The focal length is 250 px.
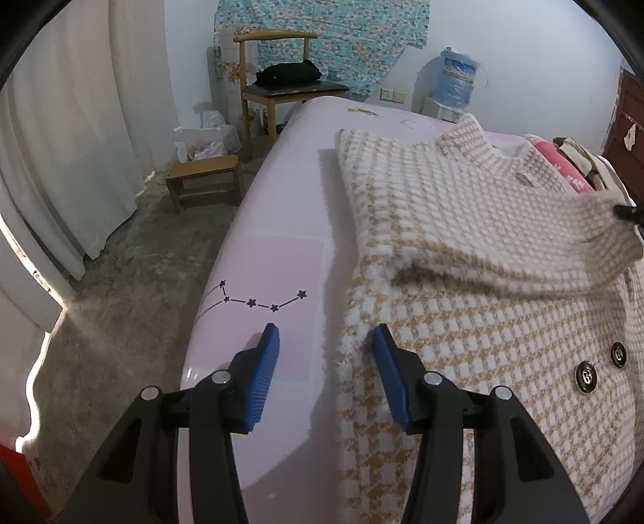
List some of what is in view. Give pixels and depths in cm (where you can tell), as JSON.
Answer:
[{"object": "pale pink bed", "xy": [282, 258], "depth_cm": 15.8}, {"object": "low stool", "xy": [205, 181], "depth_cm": 91.5}, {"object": "water bottle", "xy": [457, 79]}, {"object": "checked coat", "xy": [463, 226], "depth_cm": 15.7}, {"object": "wooden chair", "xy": [278, 87], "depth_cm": 83.0}]

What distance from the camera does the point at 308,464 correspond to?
0.282ft

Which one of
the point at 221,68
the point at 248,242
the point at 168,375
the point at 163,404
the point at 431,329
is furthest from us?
the point at 221,68

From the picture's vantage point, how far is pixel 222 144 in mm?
1090

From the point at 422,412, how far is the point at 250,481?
8.3 cm

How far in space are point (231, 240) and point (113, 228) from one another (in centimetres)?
112.6

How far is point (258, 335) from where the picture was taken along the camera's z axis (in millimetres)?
126

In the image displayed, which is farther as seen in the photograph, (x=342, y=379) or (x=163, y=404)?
(x=342, y=379)

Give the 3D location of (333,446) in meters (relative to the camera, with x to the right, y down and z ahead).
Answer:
(0.006, 0.077, 0.091)

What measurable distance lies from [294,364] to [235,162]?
0.90m

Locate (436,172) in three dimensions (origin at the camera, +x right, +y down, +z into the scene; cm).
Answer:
(10.7, -9.3, 20.1)

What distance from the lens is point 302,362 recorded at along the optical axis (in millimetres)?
117

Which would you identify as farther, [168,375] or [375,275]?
[168,375]

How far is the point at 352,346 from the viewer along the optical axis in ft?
0.39

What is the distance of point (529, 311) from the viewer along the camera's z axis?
0.446 feet

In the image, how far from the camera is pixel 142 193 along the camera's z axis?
1.03 m

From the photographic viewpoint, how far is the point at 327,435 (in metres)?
0.09

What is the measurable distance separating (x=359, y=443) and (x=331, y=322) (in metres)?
0.06
